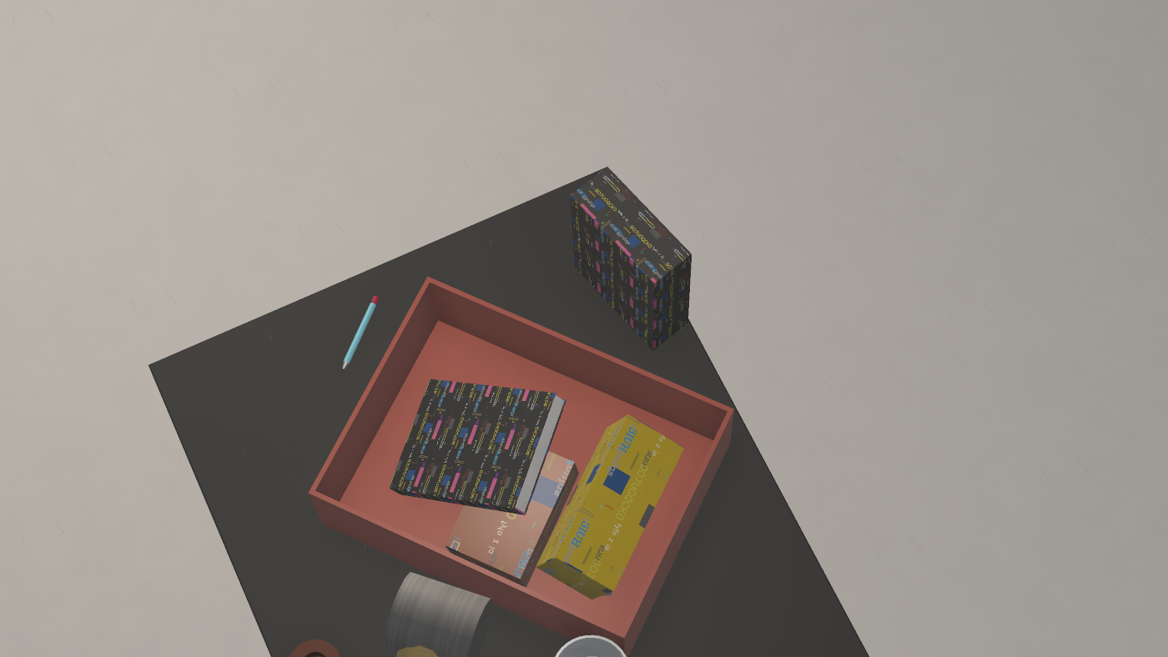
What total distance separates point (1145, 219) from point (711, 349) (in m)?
0.798

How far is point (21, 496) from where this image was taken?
11.654 ft

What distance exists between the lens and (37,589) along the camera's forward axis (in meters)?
3.490

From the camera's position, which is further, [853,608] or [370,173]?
[370,173]

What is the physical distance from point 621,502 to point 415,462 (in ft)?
0.876

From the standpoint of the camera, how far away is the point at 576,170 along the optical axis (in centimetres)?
376.2

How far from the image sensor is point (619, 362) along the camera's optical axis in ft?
8.164

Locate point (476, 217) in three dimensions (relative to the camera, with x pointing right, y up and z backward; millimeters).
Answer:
(-188, 196, -3732)

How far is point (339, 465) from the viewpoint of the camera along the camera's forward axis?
8.173ft

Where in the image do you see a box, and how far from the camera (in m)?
(631, 258), 2.445 m

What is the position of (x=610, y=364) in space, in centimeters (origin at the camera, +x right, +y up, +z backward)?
(3.1, -4.3, -250.2)

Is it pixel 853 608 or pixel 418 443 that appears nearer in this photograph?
pixel 418 443

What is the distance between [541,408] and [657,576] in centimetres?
23.2

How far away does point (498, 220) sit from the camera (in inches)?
106.14

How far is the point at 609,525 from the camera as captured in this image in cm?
238.3

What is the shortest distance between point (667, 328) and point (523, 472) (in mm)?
312

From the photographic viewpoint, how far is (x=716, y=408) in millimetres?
2472

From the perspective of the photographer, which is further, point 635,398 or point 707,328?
point 707,328

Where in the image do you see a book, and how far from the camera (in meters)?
(478,445), 2.451 meters
